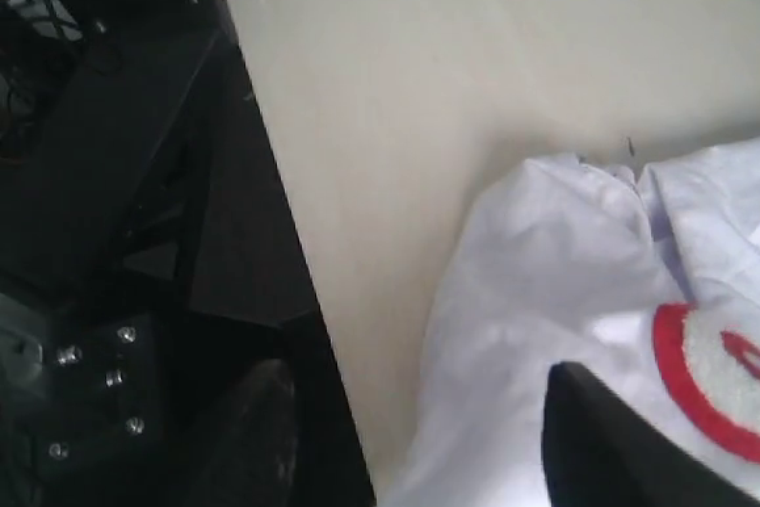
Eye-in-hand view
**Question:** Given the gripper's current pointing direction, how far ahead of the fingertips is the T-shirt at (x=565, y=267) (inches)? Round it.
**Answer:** ~8 in

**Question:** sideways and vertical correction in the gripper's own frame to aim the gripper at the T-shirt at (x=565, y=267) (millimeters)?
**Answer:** Right by 77 mm, down by 61 mm

